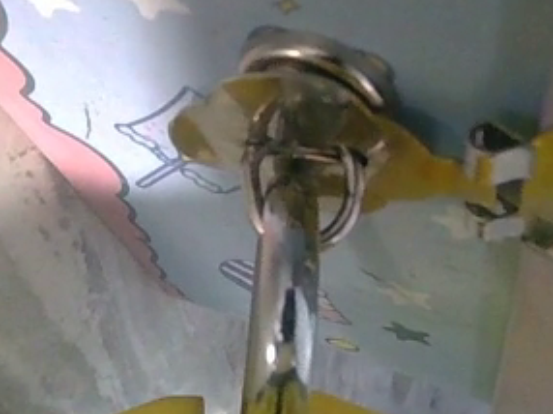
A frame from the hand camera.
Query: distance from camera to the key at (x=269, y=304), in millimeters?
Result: Approx. 68mm.
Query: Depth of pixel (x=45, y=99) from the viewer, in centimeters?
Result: Approx. 8.4cm.
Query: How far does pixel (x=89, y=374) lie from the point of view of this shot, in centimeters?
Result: Approx. 13.4cm.
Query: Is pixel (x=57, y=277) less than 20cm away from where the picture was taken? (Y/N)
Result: Y.
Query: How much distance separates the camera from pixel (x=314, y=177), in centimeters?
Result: Approx. 7.1cm.
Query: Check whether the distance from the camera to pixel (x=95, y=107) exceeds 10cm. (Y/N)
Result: N.
